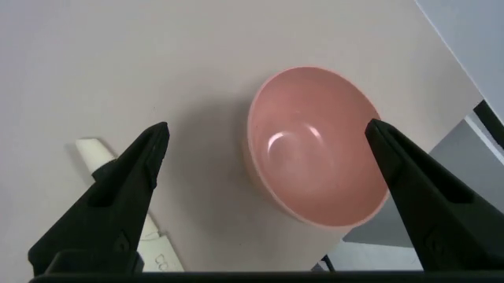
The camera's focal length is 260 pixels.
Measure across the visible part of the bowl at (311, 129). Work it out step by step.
Actual size ≈ 15.0 cm
Endpoints: (304, 67), (324, 227)
Size in the image = sqrt((324 - 304)^2 + (227 - 67)^2) = 161 px
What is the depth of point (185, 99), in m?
0.281
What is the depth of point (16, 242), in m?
0.201
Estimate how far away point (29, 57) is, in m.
0.242
